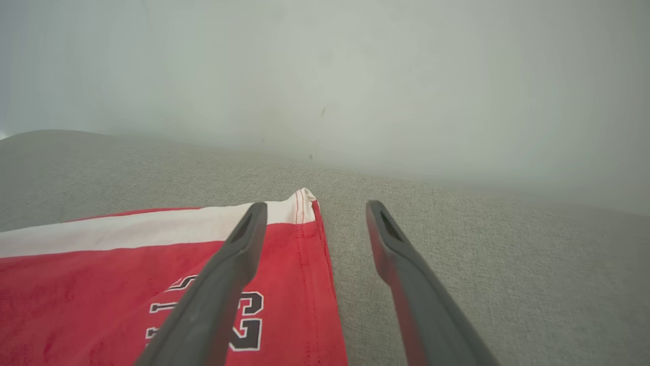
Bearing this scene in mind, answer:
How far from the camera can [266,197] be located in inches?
9.30

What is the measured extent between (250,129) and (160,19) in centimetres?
19.2

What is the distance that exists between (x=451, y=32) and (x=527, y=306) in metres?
0.271

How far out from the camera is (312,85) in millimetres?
344

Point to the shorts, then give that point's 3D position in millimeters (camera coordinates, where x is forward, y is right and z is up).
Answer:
(127, 284), at (154, -126, -53)

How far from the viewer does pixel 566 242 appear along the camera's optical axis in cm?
17.5

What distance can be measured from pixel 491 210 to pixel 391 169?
0.205m

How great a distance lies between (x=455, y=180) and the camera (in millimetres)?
377

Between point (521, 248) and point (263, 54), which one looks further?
point (263, 54)

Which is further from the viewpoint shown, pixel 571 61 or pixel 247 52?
pixel 247 52

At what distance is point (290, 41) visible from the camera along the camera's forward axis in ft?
1.032

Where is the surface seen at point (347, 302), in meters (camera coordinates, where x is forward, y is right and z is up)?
(0.154, 0.013, -0.062)

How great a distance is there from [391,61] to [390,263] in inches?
11.42

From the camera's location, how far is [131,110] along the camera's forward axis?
47.8 centimetres

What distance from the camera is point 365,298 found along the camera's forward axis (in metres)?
0.154

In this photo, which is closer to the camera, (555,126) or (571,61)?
(571,61)

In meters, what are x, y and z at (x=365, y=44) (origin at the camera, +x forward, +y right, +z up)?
(0.293, 0.047, 0.186)

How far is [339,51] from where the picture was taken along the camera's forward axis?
30.6 centimetres
